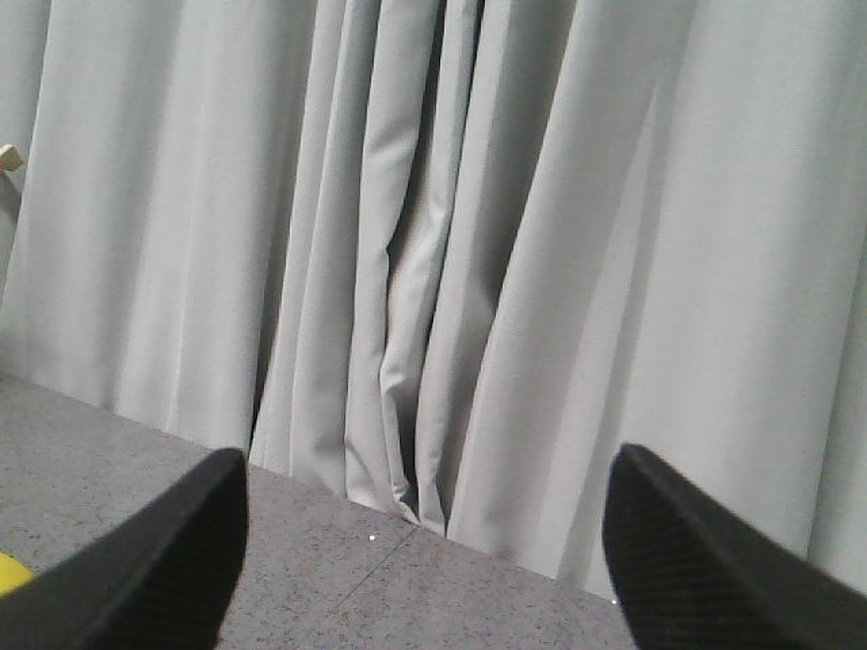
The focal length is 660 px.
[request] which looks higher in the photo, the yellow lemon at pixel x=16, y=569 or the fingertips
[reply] The fingertips.
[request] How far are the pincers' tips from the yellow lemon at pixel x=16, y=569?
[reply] 0.335 m.
